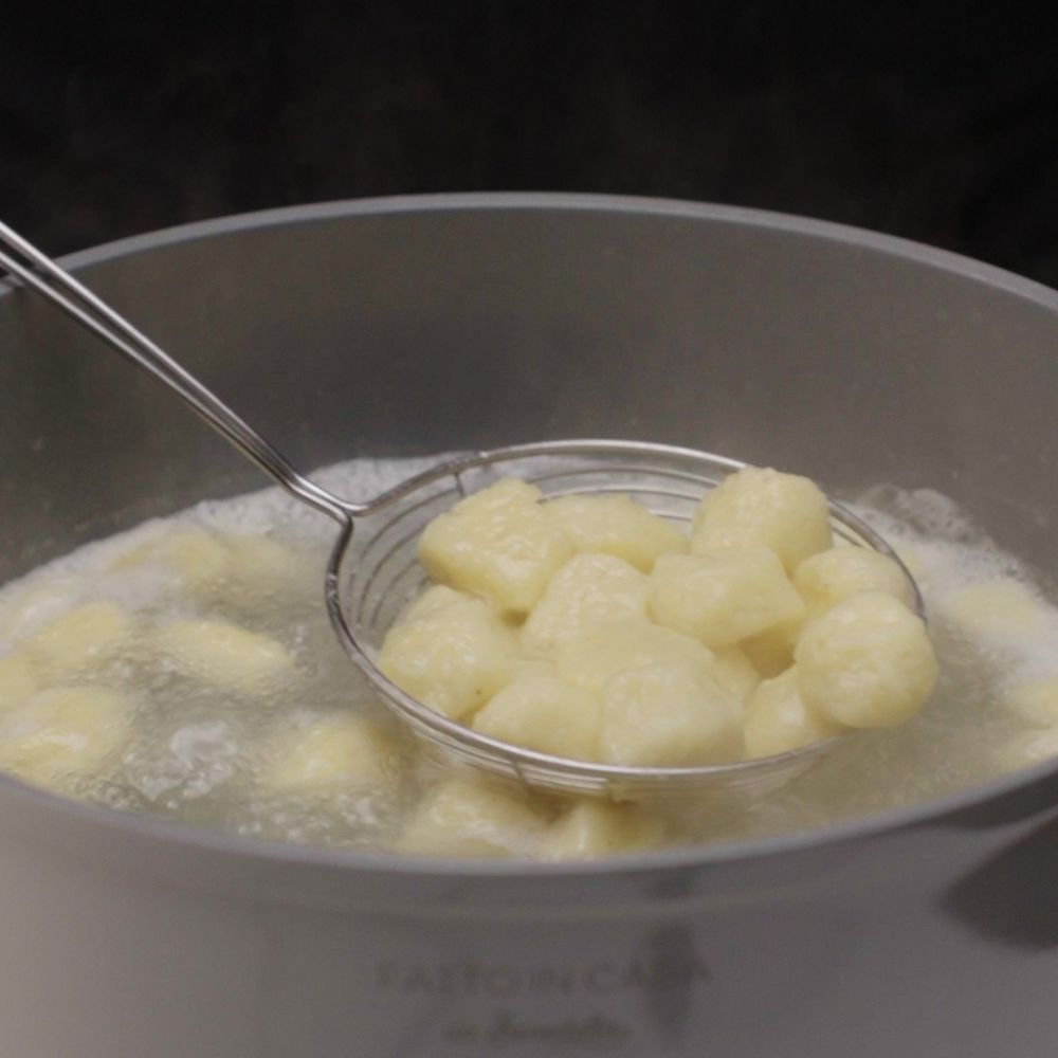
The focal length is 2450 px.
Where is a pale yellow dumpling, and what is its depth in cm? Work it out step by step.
Pixel: (496, 546)
Opposite edges: (419, 545), (572, 547)
Span in pixels = sqrt((572 - 419)^2 + (547 - 545)^2) = 153 px
Physical span ≈ 3.0 cm
Depth = focal length * physical span / span in pixels = 2450 * 3.0 / 153 = 48.0 cm
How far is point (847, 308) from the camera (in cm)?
52.9
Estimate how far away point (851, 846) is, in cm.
35.0
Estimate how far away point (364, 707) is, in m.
0.472
